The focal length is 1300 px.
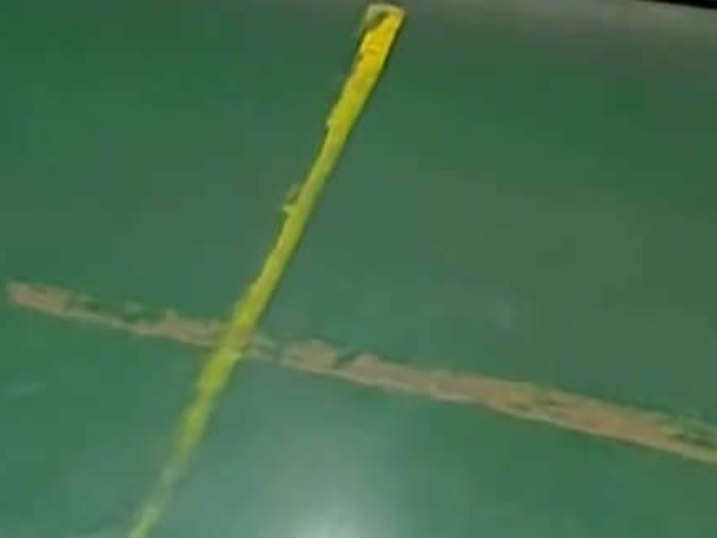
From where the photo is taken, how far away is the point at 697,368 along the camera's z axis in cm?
74.7

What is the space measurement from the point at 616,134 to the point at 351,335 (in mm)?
251

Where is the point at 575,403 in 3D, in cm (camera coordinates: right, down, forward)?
(11.4, 7.0, 71.7)

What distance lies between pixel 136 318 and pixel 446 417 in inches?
7.46

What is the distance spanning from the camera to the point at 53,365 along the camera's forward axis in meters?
0.747

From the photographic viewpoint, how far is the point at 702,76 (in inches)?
36.02

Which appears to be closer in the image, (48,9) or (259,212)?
(259,212)

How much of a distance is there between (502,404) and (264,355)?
0.445ft

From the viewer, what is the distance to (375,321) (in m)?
0.761

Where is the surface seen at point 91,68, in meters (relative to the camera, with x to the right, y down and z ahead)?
(-0.193, -0.144, 0.919)

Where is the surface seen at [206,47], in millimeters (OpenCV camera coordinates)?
(-112, -162, 936)

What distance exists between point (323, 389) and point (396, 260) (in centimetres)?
10.4

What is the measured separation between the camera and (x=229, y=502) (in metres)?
0.683

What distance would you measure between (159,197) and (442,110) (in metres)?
0.203

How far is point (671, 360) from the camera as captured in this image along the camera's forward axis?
0.751 meters

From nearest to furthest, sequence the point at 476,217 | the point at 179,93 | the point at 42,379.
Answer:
the point at 42,379, the point at 476,217, the point at 179,93

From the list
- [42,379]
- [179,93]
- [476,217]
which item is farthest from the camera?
[179,93]

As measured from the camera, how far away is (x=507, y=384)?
0.723 m

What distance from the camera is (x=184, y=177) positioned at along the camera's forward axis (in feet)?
2.888

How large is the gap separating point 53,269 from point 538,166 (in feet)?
1.052

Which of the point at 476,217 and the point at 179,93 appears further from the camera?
the point at 179,93

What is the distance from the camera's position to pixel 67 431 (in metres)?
0.715
